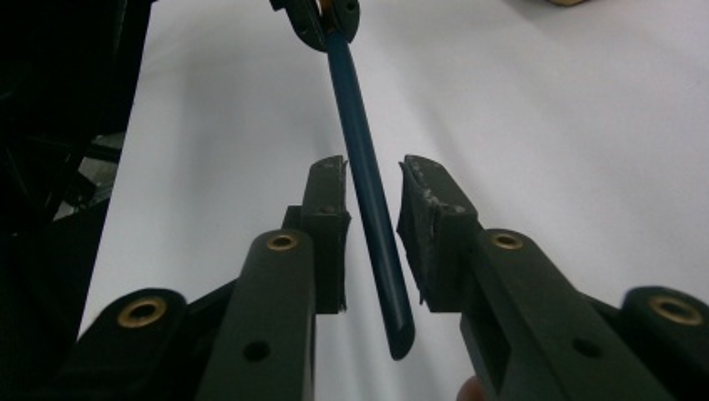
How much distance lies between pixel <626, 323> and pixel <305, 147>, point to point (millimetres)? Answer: Around 168 millimetres.
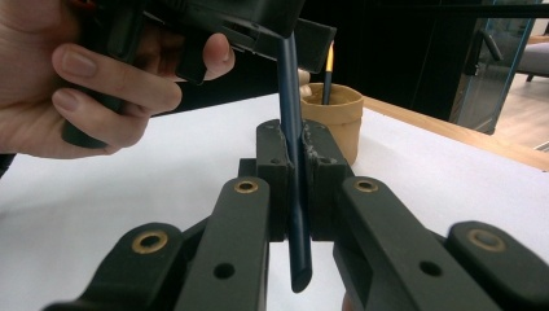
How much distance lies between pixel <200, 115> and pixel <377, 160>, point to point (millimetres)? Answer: Around 285 millimetres.
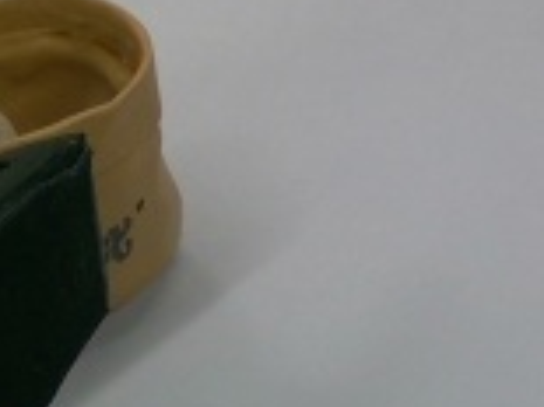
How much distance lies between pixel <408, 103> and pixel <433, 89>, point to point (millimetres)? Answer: Around 15 millimetres.
